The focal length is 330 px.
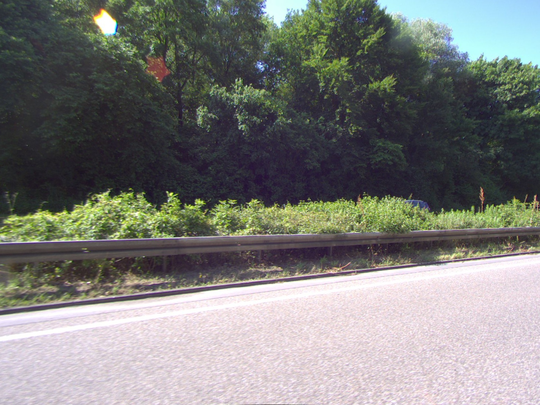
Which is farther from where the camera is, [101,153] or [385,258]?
[101,153]

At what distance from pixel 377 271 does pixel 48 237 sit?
21.5 ft

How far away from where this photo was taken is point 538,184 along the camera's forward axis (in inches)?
1825

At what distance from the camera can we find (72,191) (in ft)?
68.3

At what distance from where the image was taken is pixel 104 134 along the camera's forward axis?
19.0 metres

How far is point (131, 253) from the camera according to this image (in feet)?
18.7

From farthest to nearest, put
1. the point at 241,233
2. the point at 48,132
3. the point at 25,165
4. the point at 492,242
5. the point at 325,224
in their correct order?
the point at 25,165
the point at 48,132
the point at 492,242
the point at 325,224
the point at 241,233

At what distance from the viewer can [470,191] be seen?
39458 millimetres

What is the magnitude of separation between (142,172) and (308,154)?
12.4 meters

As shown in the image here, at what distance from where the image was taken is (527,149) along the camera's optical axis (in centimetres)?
4562

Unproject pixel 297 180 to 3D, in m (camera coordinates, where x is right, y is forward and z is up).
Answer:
(2.42, 28.98, 1.86)

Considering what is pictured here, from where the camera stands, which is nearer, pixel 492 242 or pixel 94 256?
pixel 94 256

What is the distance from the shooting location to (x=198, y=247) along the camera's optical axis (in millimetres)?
6333

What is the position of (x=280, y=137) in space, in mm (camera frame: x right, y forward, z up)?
(787, 24914, 4642)

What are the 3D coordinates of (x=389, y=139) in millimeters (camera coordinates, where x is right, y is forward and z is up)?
(11278, 31117, 5720)

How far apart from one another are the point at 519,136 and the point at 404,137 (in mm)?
18275

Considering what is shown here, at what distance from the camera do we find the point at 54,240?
5161mm

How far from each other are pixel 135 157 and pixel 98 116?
9.57 ft

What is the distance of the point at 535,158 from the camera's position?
42495 mm

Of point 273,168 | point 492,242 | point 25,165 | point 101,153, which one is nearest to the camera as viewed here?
point 492,242

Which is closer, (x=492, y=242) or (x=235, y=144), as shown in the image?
(x=492, y=242)

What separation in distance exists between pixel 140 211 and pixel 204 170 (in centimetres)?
1818

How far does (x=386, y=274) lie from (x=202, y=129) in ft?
76.6
